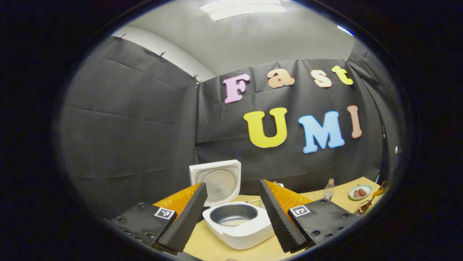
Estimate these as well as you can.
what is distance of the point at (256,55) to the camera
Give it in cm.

Approx. 211.5 centimetres.

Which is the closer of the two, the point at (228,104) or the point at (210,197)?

The point at (210,197).

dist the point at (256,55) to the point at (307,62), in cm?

Approx. 178.8 centimetres.

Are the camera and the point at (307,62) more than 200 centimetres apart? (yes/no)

No.

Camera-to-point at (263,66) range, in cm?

Approx. 102.1 centimetres.

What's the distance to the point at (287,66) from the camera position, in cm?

Approx. 90.4 centimetres.

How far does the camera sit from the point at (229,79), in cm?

Approx. 113.4 centimetres.

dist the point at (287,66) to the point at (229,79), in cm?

Approx. 65.0 centimetres.

